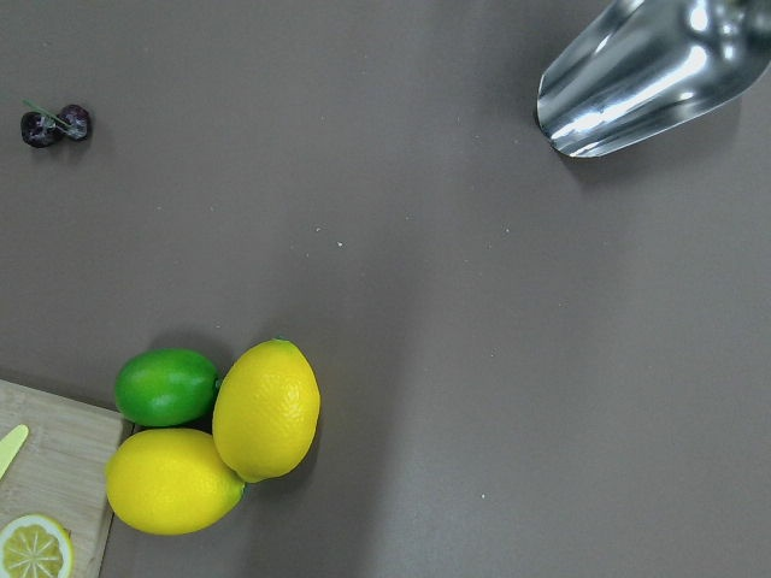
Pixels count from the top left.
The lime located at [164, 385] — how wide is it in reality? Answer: 6 cm
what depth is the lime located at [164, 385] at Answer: 36 cm
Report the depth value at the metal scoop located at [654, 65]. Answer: 36 cm
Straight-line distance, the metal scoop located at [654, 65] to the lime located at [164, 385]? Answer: 38 cm
